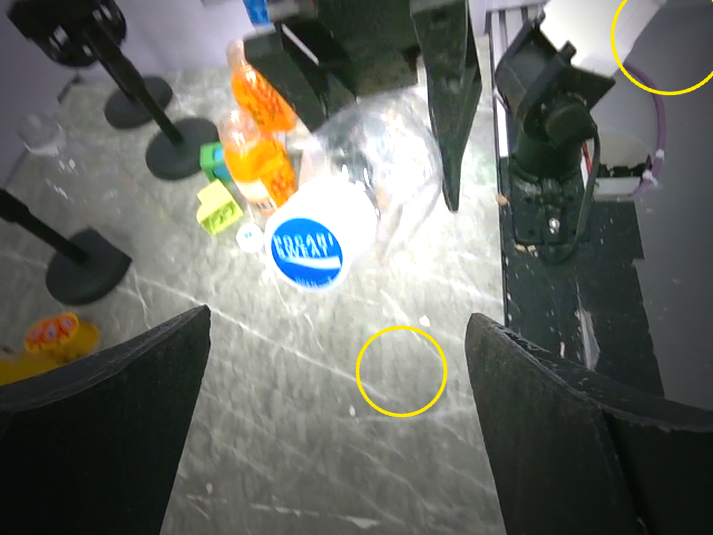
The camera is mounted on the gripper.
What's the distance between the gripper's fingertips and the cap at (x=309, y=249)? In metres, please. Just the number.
0.030

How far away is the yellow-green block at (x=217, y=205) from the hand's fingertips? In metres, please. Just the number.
0.395

